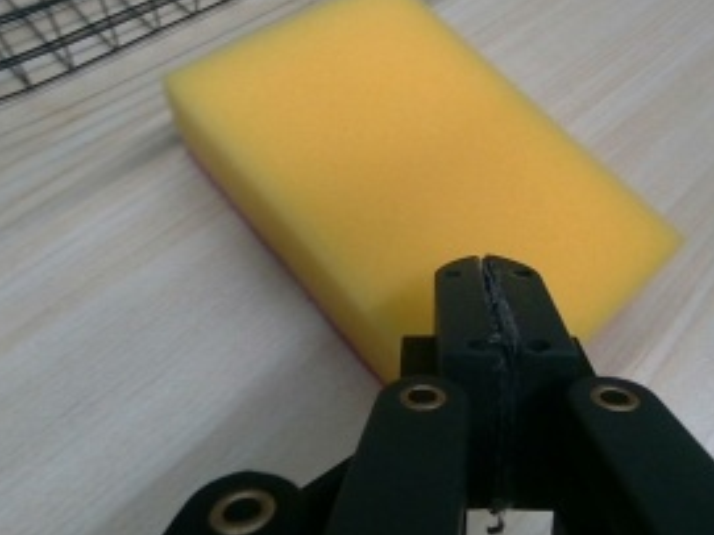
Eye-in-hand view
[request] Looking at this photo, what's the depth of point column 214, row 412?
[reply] About 5.3 in
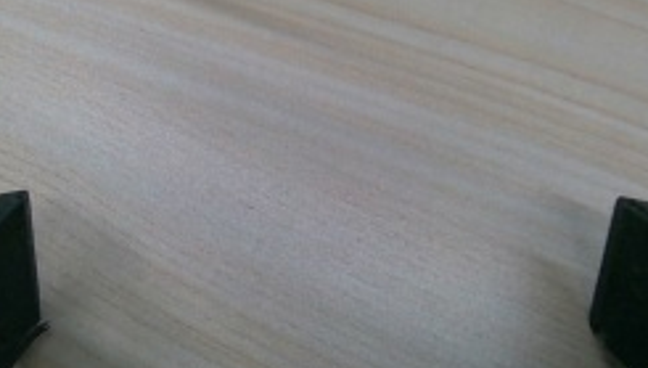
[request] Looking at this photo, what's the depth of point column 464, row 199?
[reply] About 6.0 in
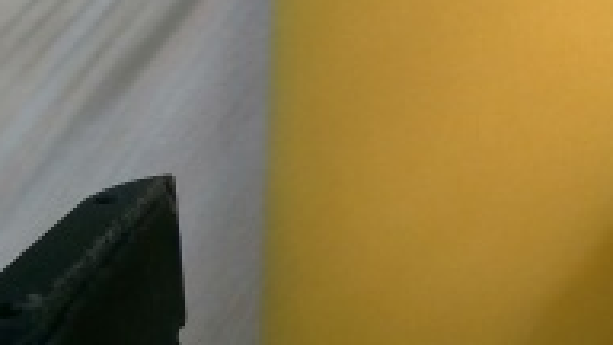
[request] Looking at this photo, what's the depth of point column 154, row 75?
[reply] About 6.0 in
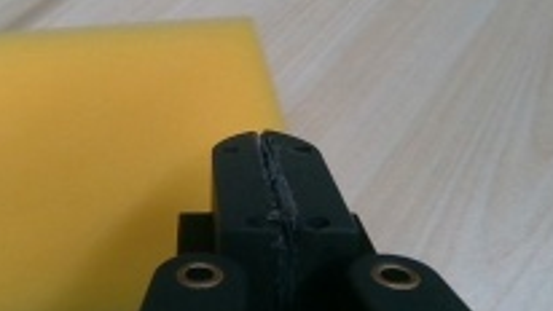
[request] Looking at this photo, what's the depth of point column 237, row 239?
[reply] About 3.1 in
